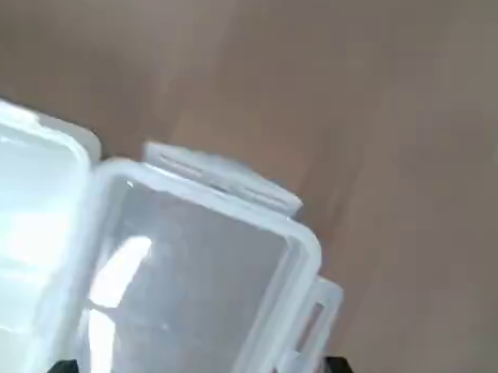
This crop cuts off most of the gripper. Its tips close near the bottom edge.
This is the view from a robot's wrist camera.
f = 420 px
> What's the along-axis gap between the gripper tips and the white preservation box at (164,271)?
~23.4 centimetres.
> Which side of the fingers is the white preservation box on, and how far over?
Left by 5.3 centimetres.
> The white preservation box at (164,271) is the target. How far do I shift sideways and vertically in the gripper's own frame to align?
Left by 5.3 centimetres, down by 2.6 centimetres.
